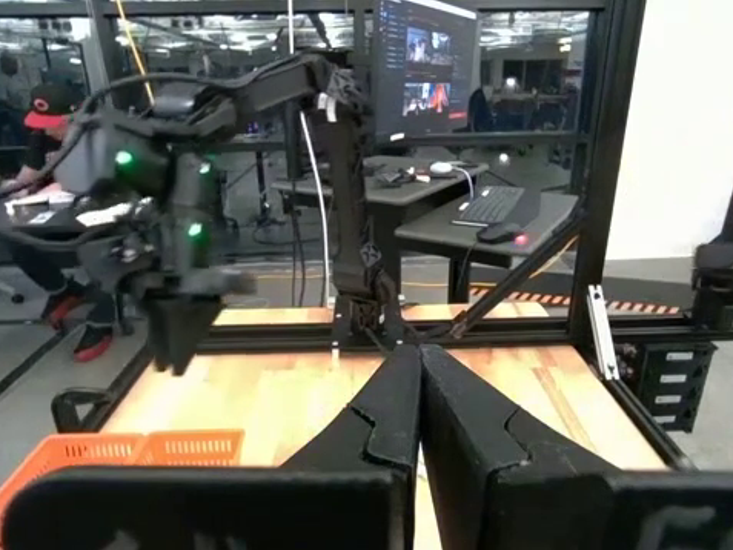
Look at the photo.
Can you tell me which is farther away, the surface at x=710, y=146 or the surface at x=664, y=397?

the surface at x=710, y=146

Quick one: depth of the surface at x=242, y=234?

3.45 m

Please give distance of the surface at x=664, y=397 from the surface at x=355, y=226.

0.61 m

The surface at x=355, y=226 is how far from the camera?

0.74 m

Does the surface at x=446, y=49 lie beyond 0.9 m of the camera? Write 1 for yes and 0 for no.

1

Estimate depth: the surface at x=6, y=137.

3.26 m

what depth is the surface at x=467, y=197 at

1.41 m

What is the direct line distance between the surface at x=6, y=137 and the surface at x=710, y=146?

4.46 m

